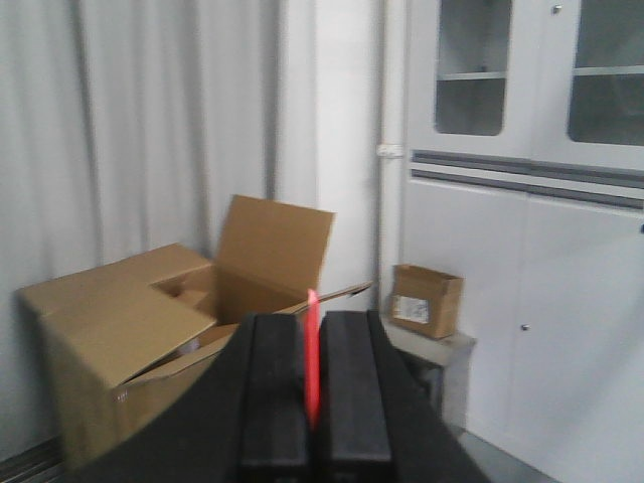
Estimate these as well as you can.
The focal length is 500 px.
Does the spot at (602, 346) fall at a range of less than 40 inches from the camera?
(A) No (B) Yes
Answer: (A)
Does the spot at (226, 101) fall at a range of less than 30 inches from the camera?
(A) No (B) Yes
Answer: (A)
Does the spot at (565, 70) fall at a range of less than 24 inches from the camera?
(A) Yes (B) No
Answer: (B)
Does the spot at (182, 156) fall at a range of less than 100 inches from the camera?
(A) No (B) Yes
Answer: (B)
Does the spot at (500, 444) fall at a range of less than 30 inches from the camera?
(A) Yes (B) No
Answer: (B)
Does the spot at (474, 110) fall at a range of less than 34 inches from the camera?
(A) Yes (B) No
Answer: (B)
